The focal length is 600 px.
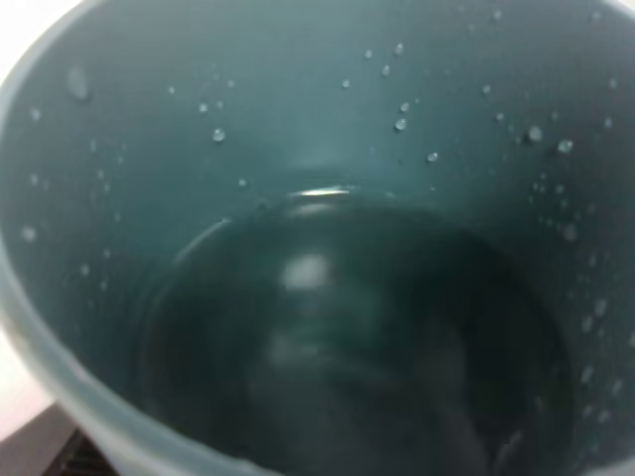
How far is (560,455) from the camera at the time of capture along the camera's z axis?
104 millimetres
